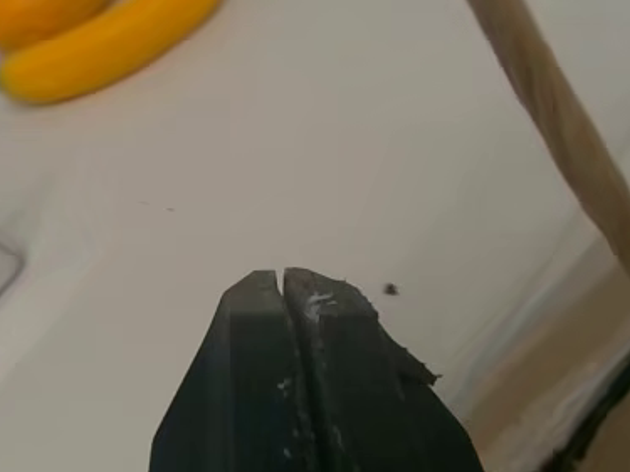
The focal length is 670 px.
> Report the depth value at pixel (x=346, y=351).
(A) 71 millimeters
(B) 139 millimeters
(A) 71 millimeters
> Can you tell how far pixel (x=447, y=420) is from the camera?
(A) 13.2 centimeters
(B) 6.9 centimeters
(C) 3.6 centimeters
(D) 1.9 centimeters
(B) 6.9 centimeters
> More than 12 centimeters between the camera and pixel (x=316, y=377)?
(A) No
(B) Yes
(A) No
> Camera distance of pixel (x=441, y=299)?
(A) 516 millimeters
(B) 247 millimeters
(B) 247 millimeters
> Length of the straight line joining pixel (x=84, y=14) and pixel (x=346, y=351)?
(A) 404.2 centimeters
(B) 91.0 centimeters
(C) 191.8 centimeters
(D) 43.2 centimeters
(D) 43.2 centimeters
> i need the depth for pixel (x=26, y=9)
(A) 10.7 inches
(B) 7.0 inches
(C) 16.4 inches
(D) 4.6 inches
(C) 16.4 inches
